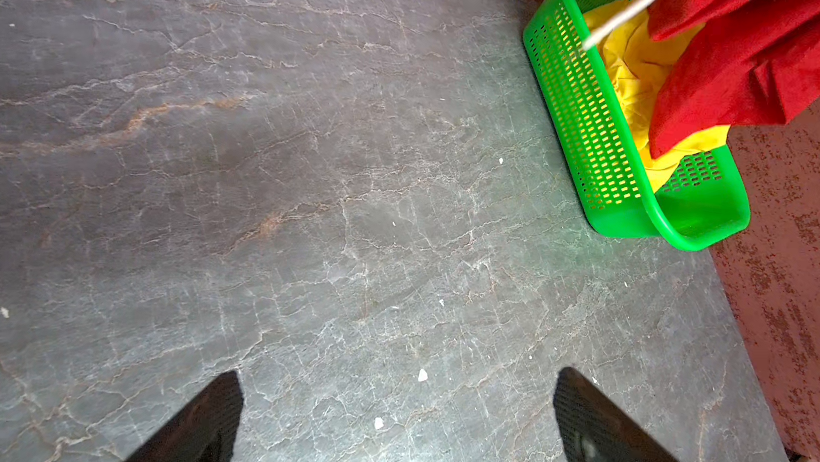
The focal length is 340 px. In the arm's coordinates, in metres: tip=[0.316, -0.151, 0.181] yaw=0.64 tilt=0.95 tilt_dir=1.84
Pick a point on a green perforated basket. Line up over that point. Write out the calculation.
Green perforated basket: pixel (591, 121)
Spot straight below the gripper: (281, 364)
Offset right in the picture ~ 0.317 m
Offset up in the picture ~ 0.242 m
Picture right, in the arm's axes = (cos(yaw), sin(yaw)) = (cos(0.64), sin(0.64)) = (0.802, 0.597)
Picture up, in the arm's axes = (-sin(yaw), cos(yaw)) = (-0.597, 0.802)
Move = offset right * picture right + offset up * picture up = 0.317 * (0.802, 0.597) + 0.242 * (-0.597, 0.802) = (0.110, 0.383) m
Target = tip + move = (0.316, -0.151) + (0.110, 0.383) = (0.426, 0.232) m
Length of the move = sqrt(0.110**2 + 0.383**2) = 0.398 m
Lined up already (within 0.02 m)? 0.398 >= 0.02, so no
